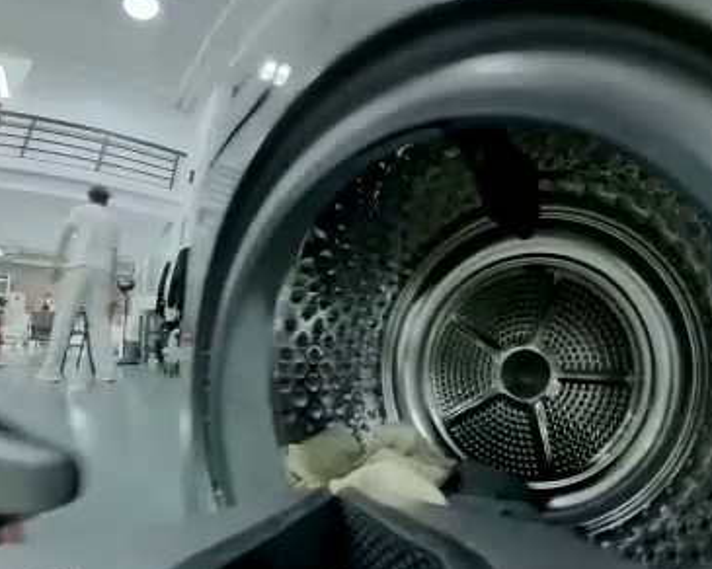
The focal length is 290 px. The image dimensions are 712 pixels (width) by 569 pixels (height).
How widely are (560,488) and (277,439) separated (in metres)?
0.496

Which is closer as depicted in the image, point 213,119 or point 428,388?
point 428,388

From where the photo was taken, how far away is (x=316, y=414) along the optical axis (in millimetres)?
468

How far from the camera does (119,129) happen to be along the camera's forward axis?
387.6cm

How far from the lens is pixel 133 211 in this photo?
4015 millimetres

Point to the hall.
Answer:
[80, 308]

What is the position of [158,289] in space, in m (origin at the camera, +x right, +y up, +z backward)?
(-2.337, 0.015, -3.101)

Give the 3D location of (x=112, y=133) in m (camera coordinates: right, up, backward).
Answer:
(-3.854, 2.667, -3.783)

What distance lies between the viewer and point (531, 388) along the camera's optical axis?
47.2cm

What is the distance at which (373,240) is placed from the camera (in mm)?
527

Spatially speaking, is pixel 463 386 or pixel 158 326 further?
pixel 158 326

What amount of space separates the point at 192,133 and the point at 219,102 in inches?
36.00

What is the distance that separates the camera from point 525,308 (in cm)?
51.4

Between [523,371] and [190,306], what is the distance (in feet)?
1.797

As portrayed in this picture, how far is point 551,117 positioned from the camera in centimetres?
10.8

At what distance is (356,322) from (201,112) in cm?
570.4

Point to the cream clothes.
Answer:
(391,478)

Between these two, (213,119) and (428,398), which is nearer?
(428,398)

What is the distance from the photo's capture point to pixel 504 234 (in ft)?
1.776
